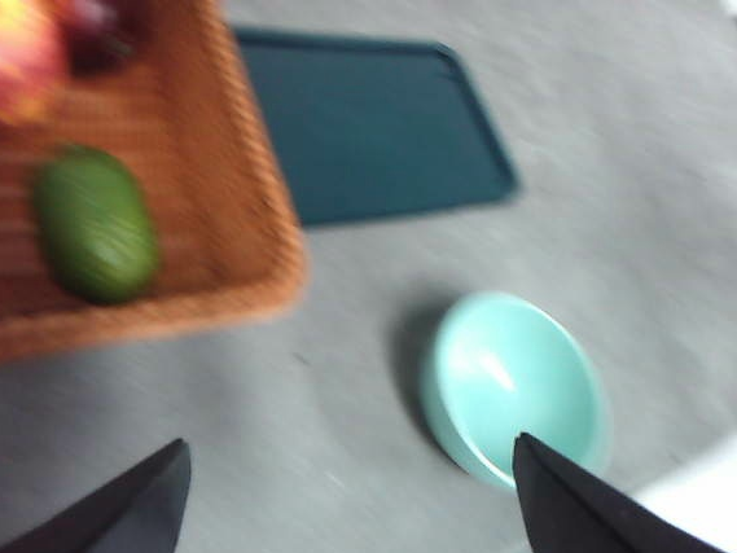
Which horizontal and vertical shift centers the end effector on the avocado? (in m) Left: 0.118 m / up: 0.006 m
